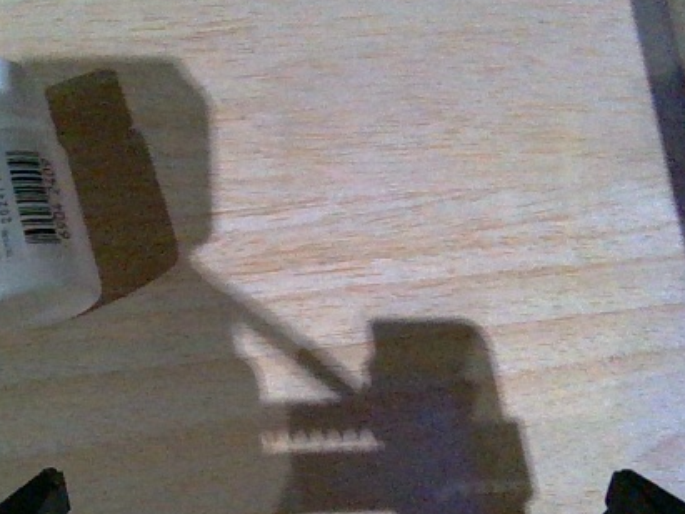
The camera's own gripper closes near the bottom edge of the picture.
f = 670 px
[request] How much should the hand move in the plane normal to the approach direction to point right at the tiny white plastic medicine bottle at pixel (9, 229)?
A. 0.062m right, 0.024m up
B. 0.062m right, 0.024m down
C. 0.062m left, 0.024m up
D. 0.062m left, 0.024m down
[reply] C.
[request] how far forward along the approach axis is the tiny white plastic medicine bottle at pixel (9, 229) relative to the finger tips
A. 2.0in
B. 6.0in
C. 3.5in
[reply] A.
